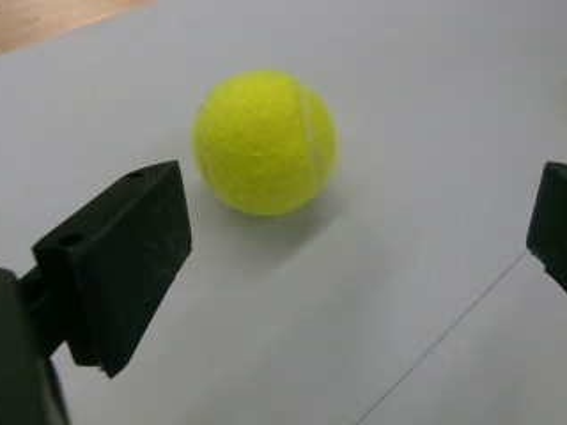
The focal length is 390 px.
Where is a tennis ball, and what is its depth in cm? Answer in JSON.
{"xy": [263, 133], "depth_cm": 14.8}
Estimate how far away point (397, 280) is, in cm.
18.7
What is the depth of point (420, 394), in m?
0.162
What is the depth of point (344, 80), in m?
0.255
